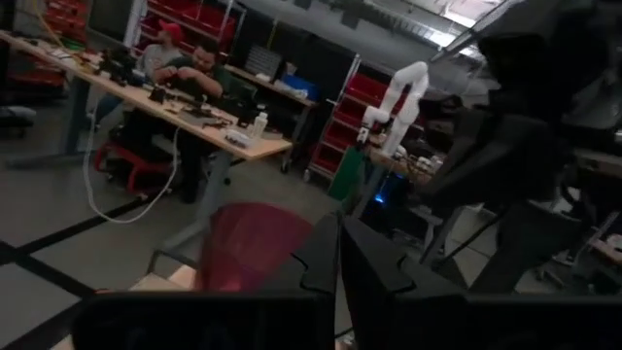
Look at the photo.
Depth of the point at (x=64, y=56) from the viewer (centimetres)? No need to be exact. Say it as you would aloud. one hundred eighty-eight centimetres
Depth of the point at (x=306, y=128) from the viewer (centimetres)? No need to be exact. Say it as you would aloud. four hundred five centimetres
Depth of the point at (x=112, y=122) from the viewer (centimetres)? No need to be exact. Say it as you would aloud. two hundred eighty-one centimetres
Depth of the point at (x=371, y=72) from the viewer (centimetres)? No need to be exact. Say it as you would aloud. three hundred ninety-five centimetres
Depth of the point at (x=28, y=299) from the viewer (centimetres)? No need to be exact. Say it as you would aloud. one hundred thirty-two centimetres
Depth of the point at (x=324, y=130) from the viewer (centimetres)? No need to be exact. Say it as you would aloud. four hundred three centimetres
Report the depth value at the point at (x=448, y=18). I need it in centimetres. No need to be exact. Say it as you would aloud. three hundred forty-three centimetres
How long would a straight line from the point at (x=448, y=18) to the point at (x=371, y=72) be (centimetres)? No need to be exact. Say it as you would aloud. one hundred centimetres
